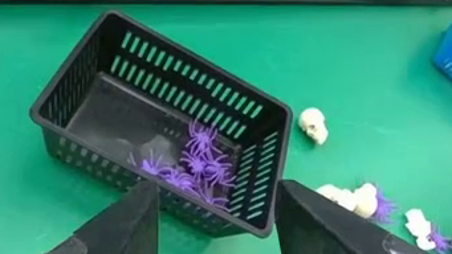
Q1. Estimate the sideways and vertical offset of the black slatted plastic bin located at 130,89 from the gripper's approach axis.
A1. 4.8 centimetres left, 3.3 centimetres down.

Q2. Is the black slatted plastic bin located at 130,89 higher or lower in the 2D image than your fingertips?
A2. Higher.

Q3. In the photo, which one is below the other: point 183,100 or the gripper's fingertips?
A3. The gripper's fingertips.

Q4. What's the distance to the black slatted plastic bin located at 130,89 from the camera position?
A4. About 34.1 centimetres.

